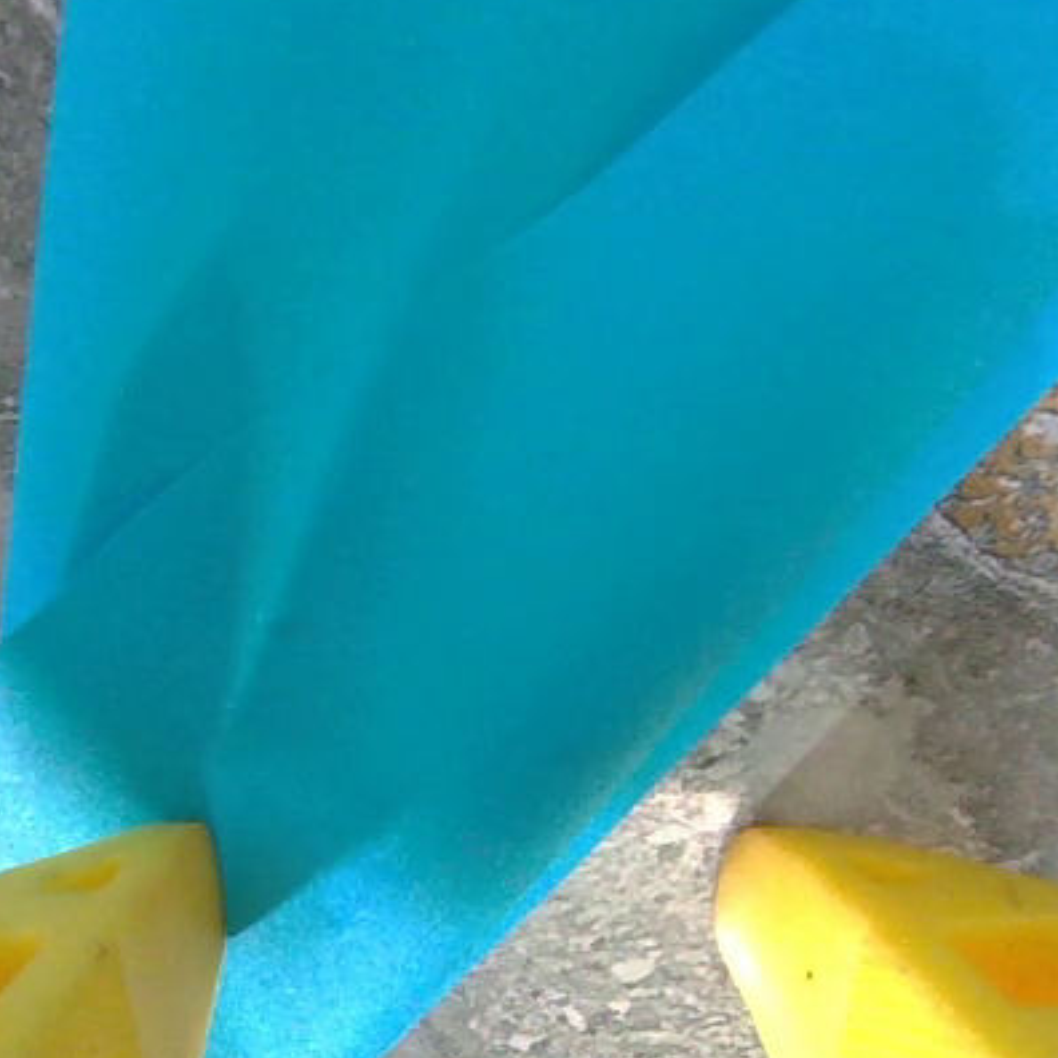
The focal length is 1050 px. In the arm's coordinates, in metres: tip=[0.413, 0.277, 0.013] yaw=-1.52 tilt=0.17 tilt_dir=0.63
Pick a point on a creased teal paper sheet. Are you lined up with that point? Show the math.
Creased teal paper sheet: at (541, 420)
Where the gripper would land: (498, 869)
Offset right in the picture ≈ 0.004 m
Offset up in the picture ≈ 0.043 m
Picture right, in the arm's axes = (cos(yaw), sin(yaw)) = (cos(-1.52), sin(-1.52)) = (0.051, -0.999)
Picture up, in the arm's axes = (-sin(yaw), cos(yaw)) = (0.999, 0.051)
Move = offset right × picture right + offset up × picture up = 0.004 × (0.051, -0.999) + 0.043 × (0.999, 0.051) = (0.043, -0.002) m
New position = tip + move = (0.413, 0.277) + (0.043, -0.002) = (0.456, 0.275) m
Distance to move = √(0.043² + (-0.002)²) = 0.043 m
Lined up (within 0.02 m)? 0.043 ≥ 0.02, so no
